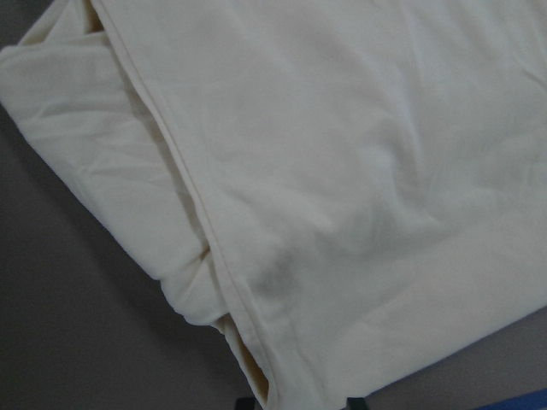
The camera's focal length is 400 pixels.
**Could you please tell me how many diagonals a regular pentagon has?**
Five diagonals

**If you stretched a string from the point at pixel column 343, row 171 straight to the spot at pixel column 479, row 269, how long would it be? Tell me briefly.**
It comes to 9.6 centimeters.

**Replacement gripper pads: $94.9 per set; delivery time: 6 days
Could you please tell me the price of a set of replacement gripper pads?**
$94.9 per set

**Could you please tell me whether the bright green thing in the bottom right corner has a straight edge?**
It's blue, not green.

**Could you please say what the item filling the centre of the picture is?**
A folded piece of cream fabric

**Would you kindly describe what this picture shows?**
A folded, slightly wrinkled cream-coloured cloth lies on a dark grey surface, with a bit of something blue in the bottom right corner.

